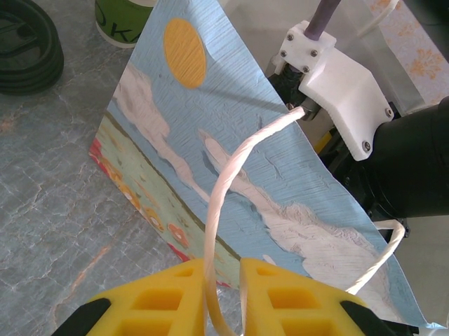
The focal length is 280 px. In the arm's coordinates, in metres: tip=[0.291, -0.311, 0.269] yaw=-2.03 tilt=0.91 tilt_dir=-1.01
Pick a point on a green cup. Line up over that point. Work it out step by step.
Green cup: pixel (122, 19)
Where the gripper would land: (99, 257)
Offset right in the image: about -0.014 m, after correcting for the viewing angle (in raw pixels, the point is right of the landing spot)
Offset up in the image: about 0.265 m
Image right, in the arm's axes = (cos(yaw), sin(yaw)) = (cos(-2.03), sin(-2.03)) = (-0.443, -0.896)
Image up, in the arm's axes = (-sin(yaw), cos(yaw)) = (0.896, -0.443)
Move = offset right * image right + offset up * image up = -0.014 * (-0.443, -0.896) + 0.265 * (0.896, -0.443) = (0.244, -0.105) m
New position = tip + move = (0.291, -0.311) + (0.244, -0.105) = (0.535, -0.416) m
Distance to move = sqrt(0.244^2 + (-0.105)^2) = 0.266 m
Lined up already (within 0.02 m)? 0.266 >= 0.02, so no
